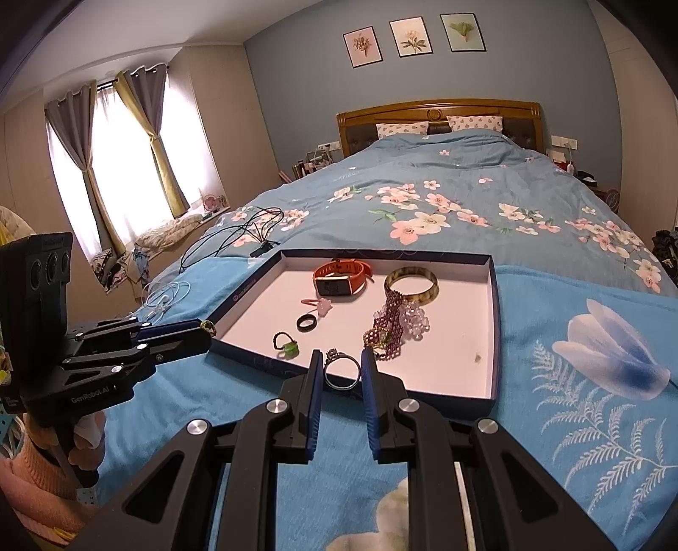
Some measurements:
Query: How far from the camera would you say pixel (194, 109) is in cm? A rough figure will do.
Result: The depth is 172 centimetres.
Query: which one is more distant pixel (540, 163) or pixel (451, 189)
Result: I'd go with pixel (540, 163).
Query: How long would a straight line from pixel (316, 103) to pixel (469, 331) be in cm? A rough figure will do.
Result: 268 centimetres or so.
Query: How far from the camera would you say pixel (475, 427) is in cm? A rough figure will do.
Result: Around 7 centimetres.
